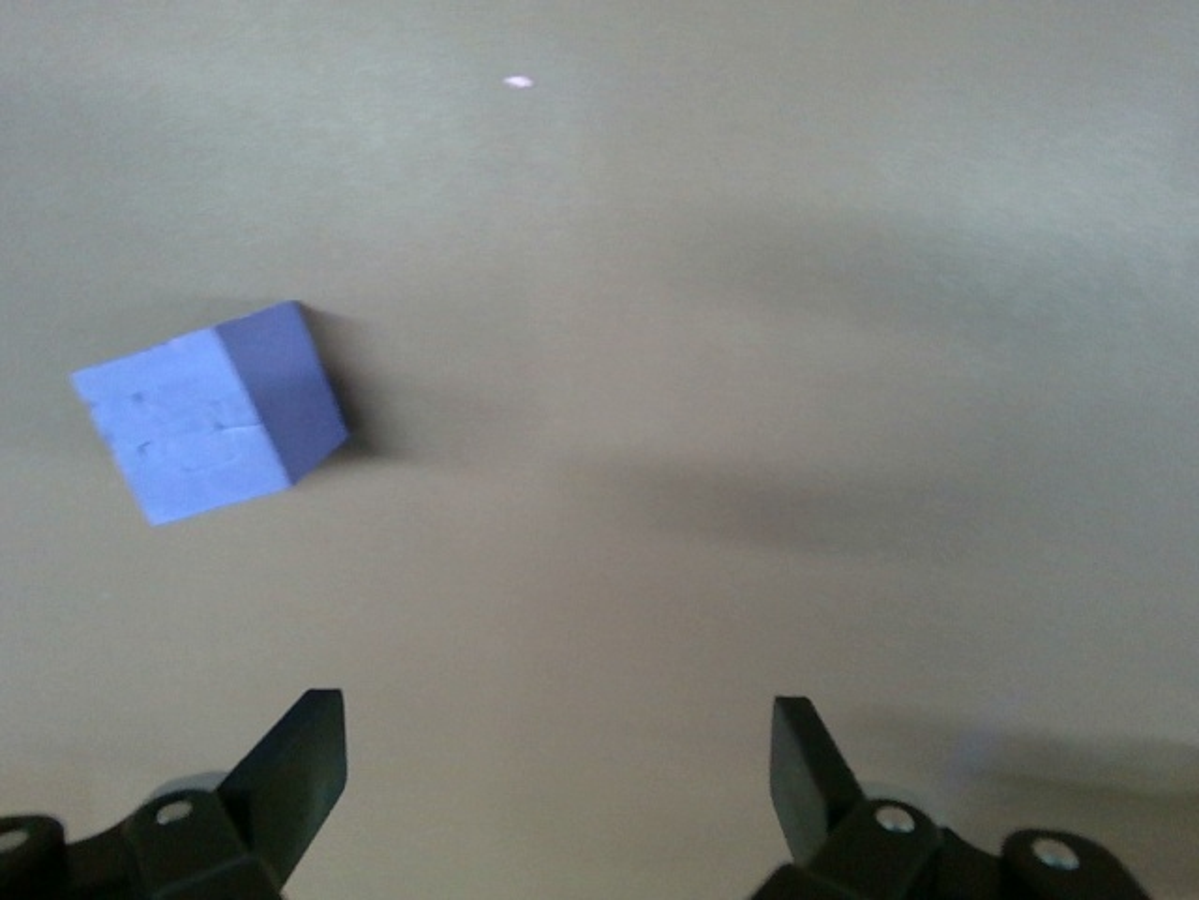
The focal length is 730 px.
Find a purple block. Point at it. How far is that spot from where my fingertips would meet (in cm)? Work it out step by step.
Where the fingertips would meet: pixel (559, 732), depth ~ 16.4 cm
Purple block: pixel (208, 413), depth ~ 25.3 cm
Ahead = object depth - fingertip depth = 25.3 - 16.4 = 8.9 cm
Right of the fingertips ~ -12.9 cm
Down from the fingertips ~ -7.8 cm
Distance = sqrt(ahead**2 + right**2 + down**2) = sqrt(8.9**2 + (-12.9)**2 + (-7.8)**2) = 17.5 cm
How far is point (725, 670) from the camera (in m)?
0.351
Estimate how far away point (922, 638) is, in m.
0.341
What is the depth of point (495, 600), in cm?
34.3
